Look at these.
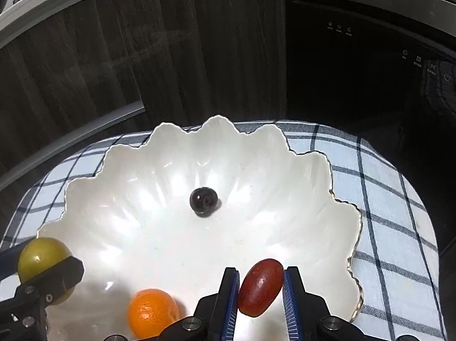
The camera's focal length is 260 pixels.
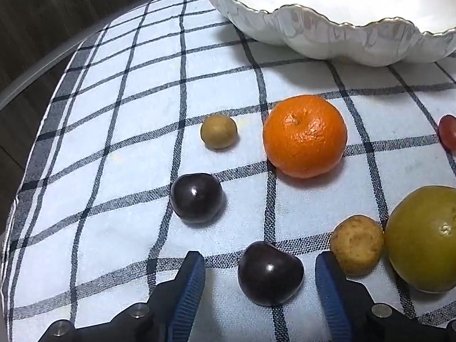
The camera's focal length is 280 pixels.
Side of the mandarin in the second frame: right.
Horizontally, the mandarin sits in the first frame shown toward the left.
